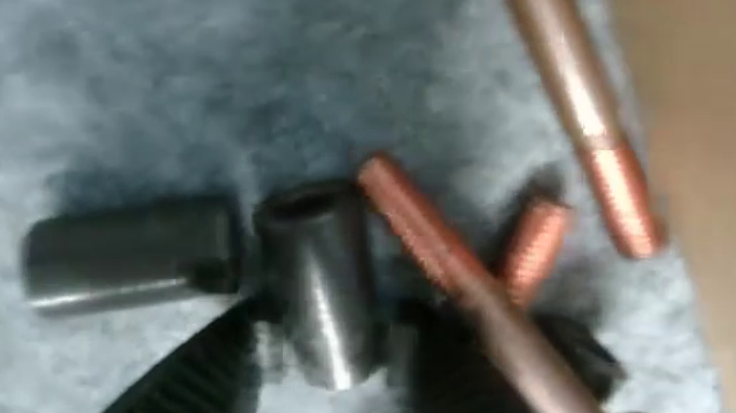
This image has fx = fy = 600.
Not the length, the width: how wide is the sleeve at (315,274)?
1.6cm

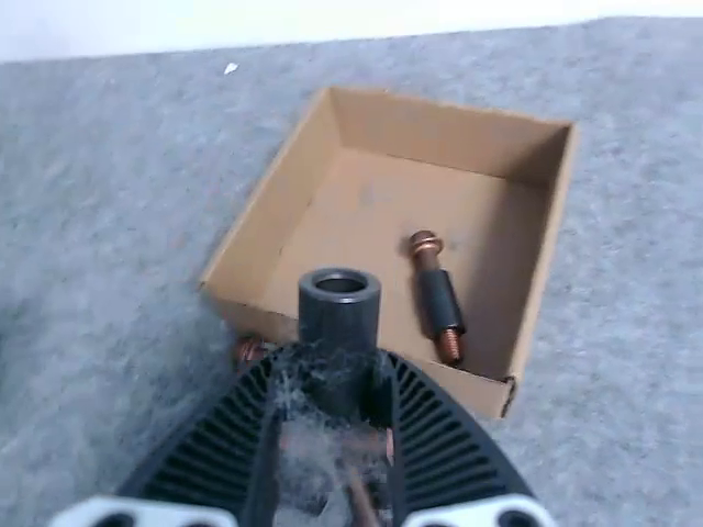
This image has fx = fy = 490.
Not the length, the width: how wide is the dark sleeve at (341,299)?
1.8cm

